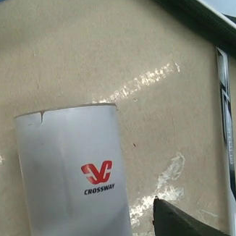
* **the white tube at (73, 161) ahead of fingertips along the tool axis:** 1.9 centimeters
